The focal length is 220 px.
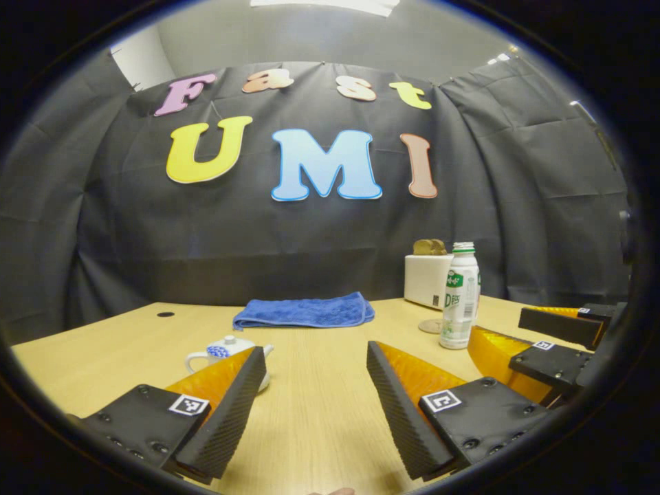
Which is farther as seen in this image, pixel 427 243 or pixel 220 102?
pixel 220 102

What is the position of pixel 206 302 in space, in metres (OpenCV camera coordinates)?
(-0.440, 0.225, 0.676)

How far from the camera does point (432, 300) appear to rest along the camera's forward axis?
22.62 inches

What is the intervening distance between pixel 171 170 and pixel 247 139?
0.336m

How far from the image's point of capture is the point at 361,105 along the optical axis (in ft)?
2.604

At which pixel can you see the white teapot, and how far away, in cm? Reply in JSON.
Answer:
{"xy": [226, 350], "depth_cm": 22.4}

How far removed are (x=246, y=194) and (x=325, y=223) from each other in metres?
0.297

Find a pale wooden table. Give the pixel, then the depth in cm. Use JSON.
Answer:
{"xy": [315, 405], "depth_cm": 20.3}

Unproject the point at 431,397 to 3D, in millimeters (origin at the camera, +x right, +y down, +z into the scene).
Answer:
(45, 70, 64)

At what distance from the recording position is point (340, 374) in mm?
283

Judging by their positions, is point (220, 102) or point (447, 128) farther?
point (447, 128)

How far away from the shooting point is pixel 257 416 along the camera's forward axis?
17.0 centimetres

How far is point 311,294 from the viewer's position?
28.36 inches

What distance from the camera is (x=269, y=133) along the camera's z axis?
72.9cm

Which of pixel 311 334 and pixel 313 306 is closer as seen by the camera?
pixel 311 334

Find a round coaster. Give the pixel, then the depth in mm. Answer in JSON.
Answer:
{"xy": [432, 326], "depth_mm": 443}

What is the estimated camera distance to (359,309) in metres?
0.562

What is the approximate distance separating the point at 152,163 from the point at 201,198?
0.363 m

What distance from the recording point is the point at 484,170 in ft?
2.430

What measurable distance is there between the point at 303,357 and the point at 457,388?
13.26 inches
